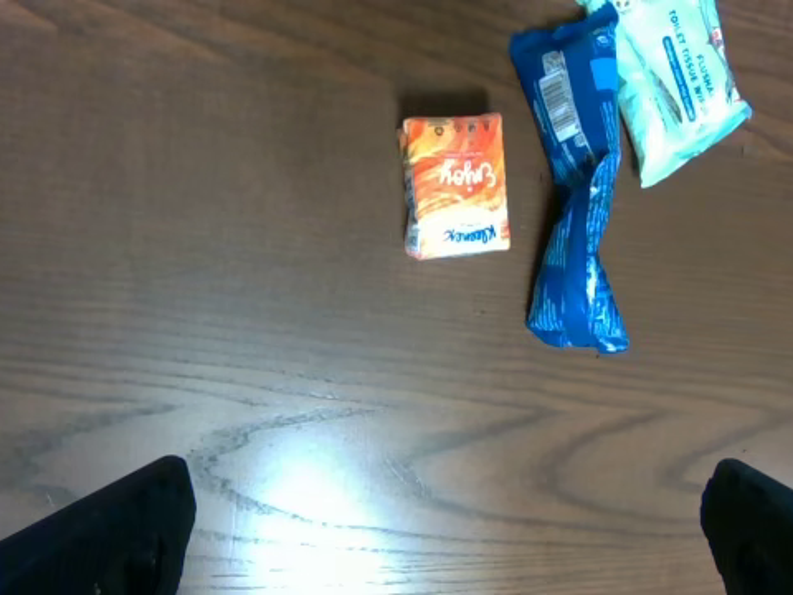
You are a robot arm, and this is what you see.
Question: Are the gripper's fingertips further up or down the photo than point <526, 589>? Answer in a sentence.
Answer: In the photo, the gripper's fingertips appear further up.

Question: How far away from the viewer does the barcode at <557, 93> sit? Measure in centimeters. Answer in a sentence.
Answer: The range from the camera to the barcode at <557, 93> is 29.1cm.

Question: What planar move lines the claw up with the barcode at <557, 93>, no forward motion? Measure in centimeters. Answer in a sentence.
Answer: For a straight-on approach to the barcode at <557, 93>, shift the end effector 6.1cm right and 4.4cm up.

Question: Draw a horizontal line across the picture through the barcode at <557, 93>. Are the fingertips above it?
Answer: No.

